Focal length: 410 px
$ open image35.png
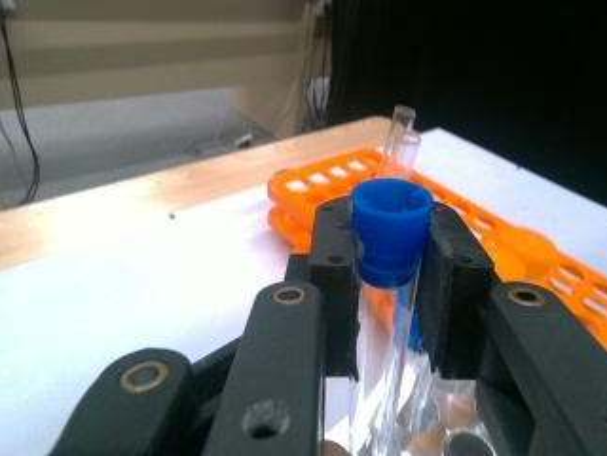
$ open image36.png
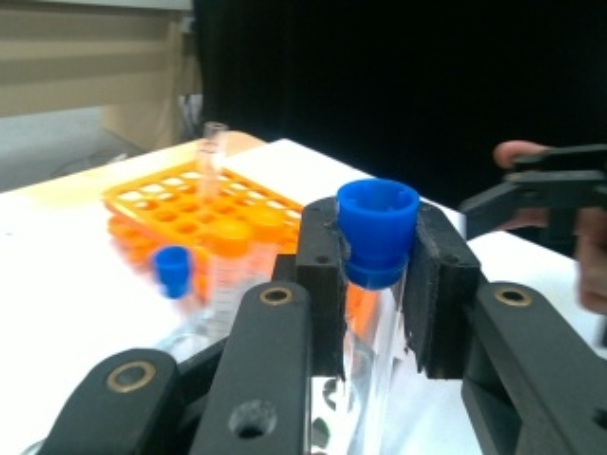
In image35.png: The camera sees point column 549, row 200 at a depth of 43 cm.
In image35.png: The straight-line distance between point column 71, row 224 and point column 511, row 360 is 37 cm.
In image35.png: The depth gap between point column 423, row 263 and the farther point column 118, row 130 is 184 cm.
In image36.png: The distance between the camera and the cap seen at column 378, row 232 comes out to 9 cm.
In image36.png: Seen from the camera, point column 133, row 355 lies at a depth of 6 cm.
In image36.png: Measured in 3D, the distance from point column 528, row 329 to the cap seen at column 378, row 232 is 4 cm.
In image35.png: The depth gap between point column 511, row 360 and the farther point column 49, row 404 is 15 cm.
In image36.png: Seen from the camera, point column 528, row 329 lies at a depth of 6 cm.
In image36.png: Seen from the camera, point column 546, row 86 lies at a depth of 91 cm.
